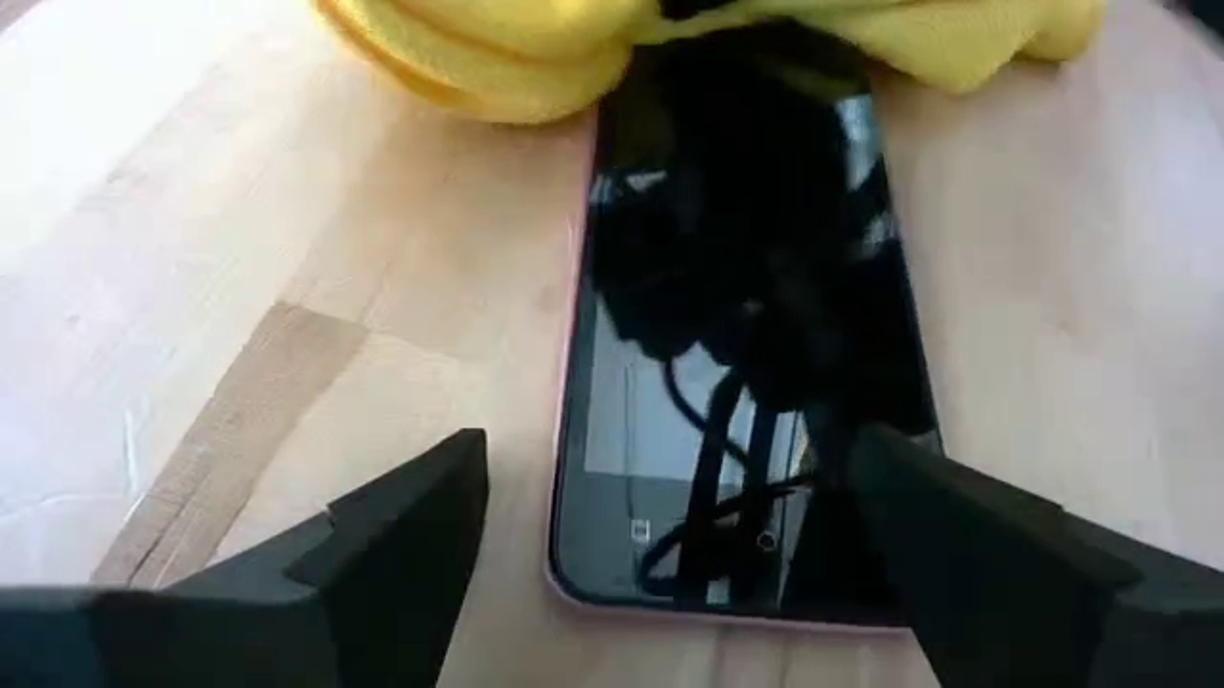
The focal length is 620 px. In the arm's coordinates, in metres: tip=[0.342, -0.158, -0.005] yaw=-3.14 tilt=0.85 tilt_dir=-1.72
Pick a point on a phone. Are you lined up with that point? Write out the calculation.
Phone: pixel (746, 344)
Where the gripper would land if it went straight down: (674, 458)
Gap right in the image ≈ 0.015 m
Gap up in the image ≈ 0.023 m
Image right, in the arm's axes = (cos(yaw), sin(yaw)) = (cos(-3.14), sin(-3.14)) = (-1.000, -0.002)
Image up, in the arm's axes = (-sin(yaw), cos(yaw)) = (0.002, -1.000)
Move = gap right * image right + gap up * image up = 0.015 * (-1.000, -0.002) + 0.023 * (0.002, -1.000) = (-0.015, -0.023) m
Goal = tip + move = (0.342, -0.158) + (-0.015, -0.023) = (0.327, -0.181) m
Length of the move = sqrt((-0.015)^2 + (-0.023)^2) = 0.027 m
Lined up (within 0.02 m)? 0.027 >= 0.02, so no
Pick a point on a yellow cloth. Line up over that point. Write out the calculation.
Yellow cloth: pixel (511, 60)
Where the gripper would land if it went straight down: (674, 458)
Gap right in the image ≈ -0.035 m
Gap up in the image ≈ 0.080 m
Image right, in the arm's axes = (cos(yaw), sin(yaw)) = (cos(-3.14), sin(-3.14)) = (-1.000, -0.002)
Image up, in the arm's axes = (-sin(yaw), cos(yaw)) = (0.002, -1.000)
Move = gap right * image right + gap up * image up = -0.035 * (-1.000, -0.002) + 0.080 * (0.002, -1.000) = (0.035, -0.080) m
Goal = tip + move = (0.342, -0.158) + (0.035, -0.080) = (0.377, -0.238) m
Length of the move = sqrt(0.035^2 + (-0.080)^2) = 0.087 m
Already lined up (within 0.02 m)? 0.087 >= 0.02, so no
